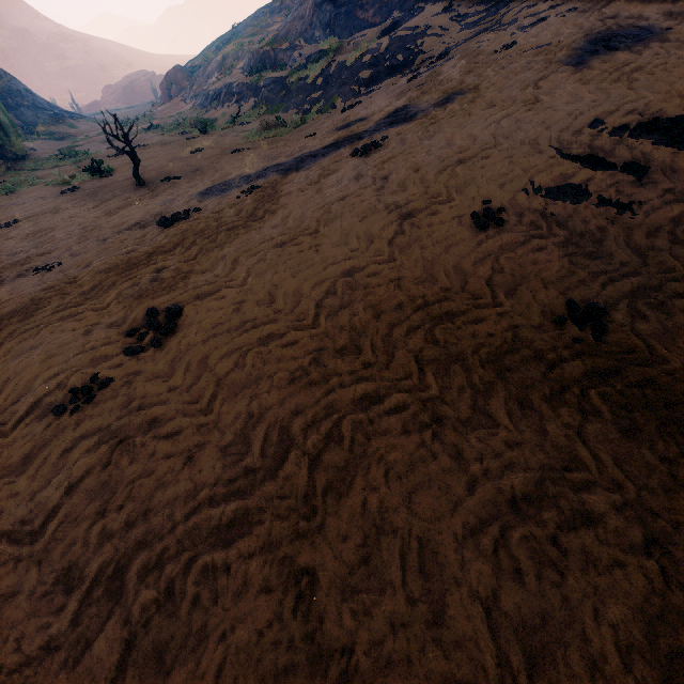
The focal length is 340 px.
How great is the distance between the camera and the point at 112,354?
13.0 ft

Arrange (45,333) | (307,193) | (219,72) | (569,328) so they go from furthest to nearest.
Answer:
(219,72) → (307,193) → (45,333) → (569,328)

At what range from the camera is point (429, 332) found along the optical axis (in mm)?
3520

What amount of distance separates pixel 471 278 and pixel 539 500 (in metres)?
2.51

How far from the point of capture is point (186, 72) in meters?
36.5

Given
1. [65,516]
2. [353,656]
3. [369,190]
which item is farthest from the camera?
[369,190]

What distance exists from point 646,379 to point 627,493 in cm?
113

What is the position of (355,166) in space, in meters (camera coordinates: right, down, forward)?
(0.26, -3.39, 6.59)

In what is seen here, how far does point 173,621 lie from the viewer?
77.6 inches

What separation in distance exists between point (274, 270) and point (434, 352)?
99.4 inches

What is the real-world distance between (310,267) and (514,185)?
3.08 m

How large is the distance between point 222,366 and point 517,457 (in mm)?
2787

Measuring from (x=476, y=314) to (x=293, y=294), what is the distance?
2.15m

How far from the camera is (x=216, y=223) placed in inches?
249

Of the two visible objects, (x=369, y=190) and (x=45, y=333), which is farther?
(x=369, y=190)

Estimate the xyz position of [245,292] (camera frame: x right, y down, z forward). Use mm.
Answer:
(-1254, -644, 4434)

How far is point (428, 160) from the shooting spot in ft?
18.6

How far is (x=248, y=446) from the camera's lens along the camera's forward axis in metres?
2.83

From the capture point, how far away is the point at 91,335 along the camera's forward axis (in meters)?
4.30

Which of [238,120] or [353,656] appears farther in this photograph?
[238,120]

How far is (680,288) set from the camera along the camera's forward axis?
344 centimetres

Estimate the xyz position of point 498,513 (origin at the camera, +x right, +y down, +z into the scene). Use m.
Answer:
(1.00, 1.09, 2.18)

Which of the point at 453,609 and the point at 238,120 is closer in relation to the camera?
the point at 453,609
